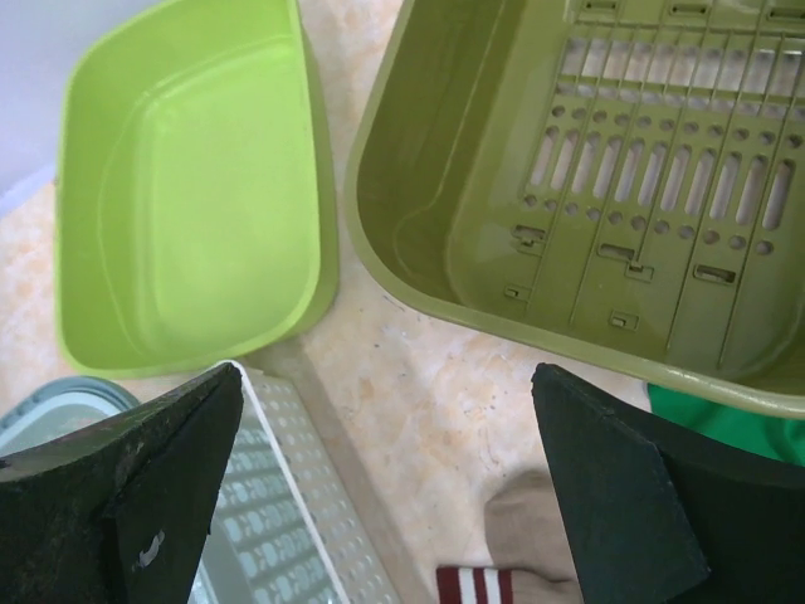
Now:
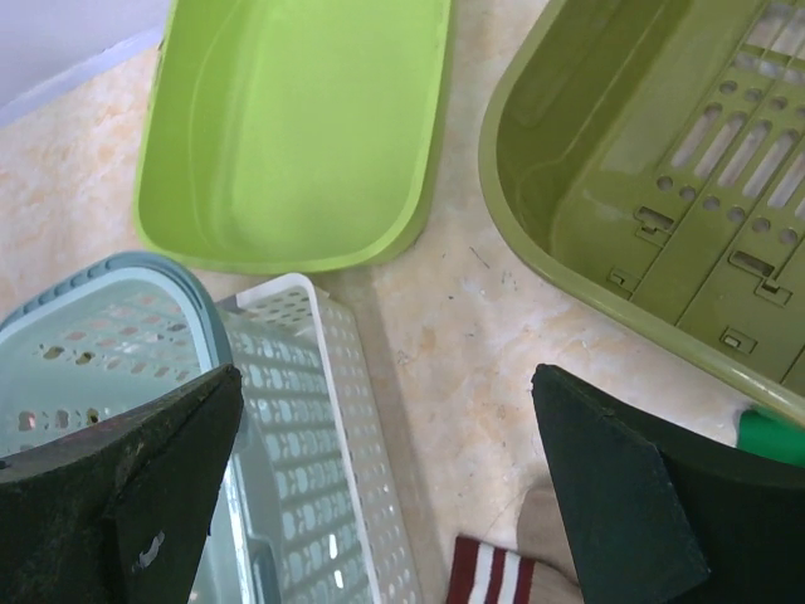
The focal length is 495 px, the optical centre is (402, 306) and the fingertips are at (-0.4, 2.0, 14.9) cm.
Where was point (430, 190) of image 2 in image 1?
[335, 254]
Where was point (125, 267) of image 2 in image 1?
[54, 396]
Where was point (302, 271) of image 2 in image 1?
[232, 356]
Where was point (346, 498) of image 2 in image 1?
[320, 562]
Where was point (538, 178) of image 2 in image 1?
[417, 223]
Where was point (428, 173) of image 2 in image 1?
[323, 239]
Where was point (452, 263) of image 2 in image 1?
[370, 314]
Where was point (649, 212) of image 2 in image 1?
[524, 228]
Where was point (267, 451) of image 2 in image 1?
[227, 535]
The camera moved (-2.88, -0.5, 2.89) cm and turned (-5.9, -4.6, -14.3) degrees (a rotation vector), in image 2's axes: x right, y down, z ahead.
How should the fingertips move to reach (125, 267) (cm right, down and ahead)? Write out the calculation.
Match in image 1: (54, 396)
Lens distortion: small, but there's too little parallax to triangulate reliably
Depth ≈ 27.9 cm
Right of the camera ≈ -15.8 cm
Down from the camera ≈ -2.2 cm
Offset = (right, down, depth) − fingertips = (-15.8, -2.2, 27.9) − (-0.4, 2.0, 14.9) = (-15.4, -4.2, 13.0) cm
Between the fingers? no
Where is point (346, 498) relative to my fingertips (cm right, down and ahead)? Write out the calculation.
Match in image 1: (320, 562)
Lens distortion: small
Corrected for the turn = (320, 562) rotated by (5.9, 4.6, 14.3) degrees = (312, 477)
Parallax in x = 312 − 346 = -34 px
Pixels from centre = 312 − 402 = -90 px
Depth = (focal length × move right − pixels from centre × move ahead) ÷ parallax = (495 × (-2.88) − (-90) × 2.89) ÷ (-34) = (-1425.6 − (-260.1)) ÷ (-34) = -1165.5 ÷ (-34) = 34.3 cm
Right of the camera ≈ -3.9 cm
Down from the camera ≈ 13.5 cm
Offset = (right, down, depth) − fingertips = (-3.9, 13.5, 34.3) − (-0.4, 2.0, 14.9) = (-3.5, 11.5, 19.4) cm
Between the fingers? no
